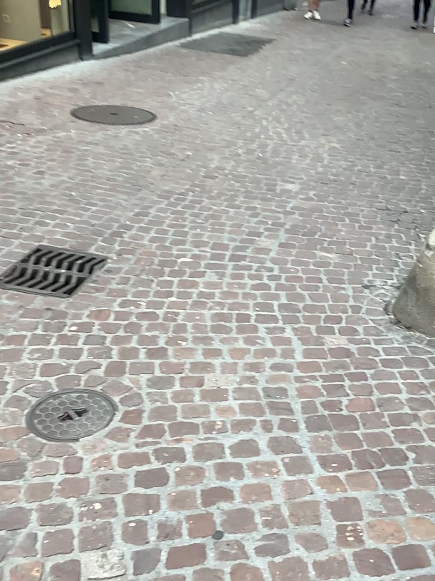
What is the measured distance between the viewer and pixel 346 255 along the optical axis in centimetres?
385

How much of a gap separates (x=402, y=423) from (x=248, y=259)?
1519 millimetres

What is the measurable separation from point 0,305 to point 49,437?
41.3 inches

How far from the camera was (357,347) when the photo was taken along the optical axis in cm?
295

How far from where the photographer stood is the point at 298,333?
10.0 ft

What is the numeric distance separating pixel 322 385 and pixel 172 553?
0.96 metres

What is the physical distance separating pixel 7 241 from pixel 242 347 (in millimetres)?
1588

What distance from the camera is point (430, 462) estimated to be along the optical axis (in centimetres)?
228

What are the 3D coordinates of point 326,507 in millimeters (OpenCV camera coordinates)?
(311, 625, 2102)

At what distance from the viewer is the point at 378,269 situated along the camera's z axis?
3.70m

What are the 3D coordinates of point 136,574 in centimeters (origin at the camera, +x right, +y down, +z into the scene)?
(-20, 72, 188)

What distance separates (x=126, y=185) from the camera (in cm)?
474

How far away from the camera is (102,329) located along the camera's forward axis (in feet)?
10.1

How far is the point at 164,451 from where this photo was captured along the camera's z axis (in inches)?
92.3

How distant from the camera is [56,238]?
3.98 metres

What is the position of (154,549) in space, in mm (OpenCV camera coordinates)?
(-167, 688, 1956)
